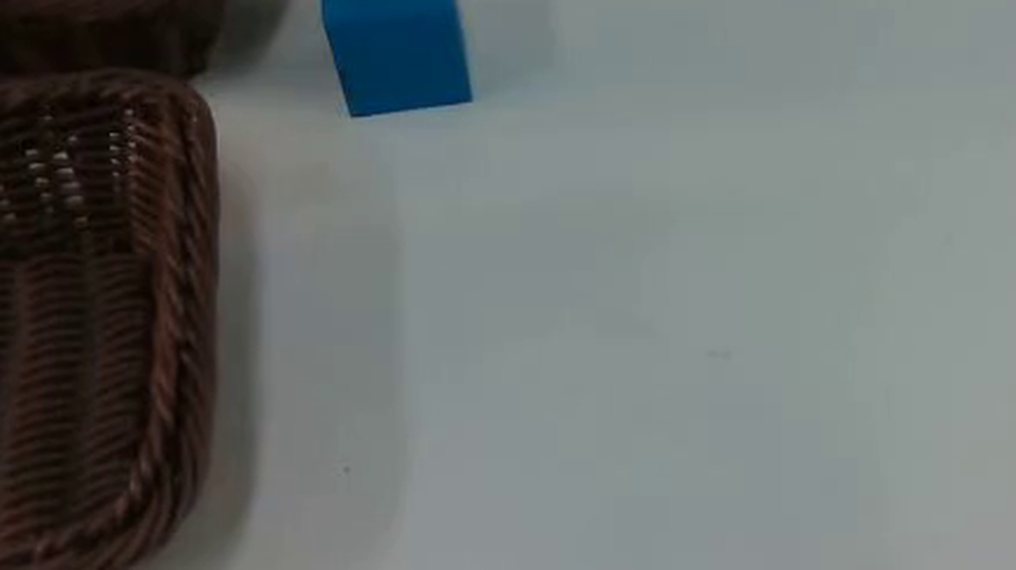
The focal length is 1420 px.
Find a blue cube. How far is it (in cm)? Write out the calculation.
Position in the image: (398, 22)
Edge pixels: (322, 30), (459, 12)
Span in the image = √((459 − 322)² + (30 − 12)²) = 138 px
Actual span ≈ 5.0 cm
Distance = focal length × actual span ÷ span in the image = 1420 × 5.0 ÷ 138 = 51.4 cm
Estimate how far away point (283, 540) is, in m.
0.441
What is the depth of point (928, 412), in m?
0.468
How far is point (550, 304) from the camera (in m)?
0.500
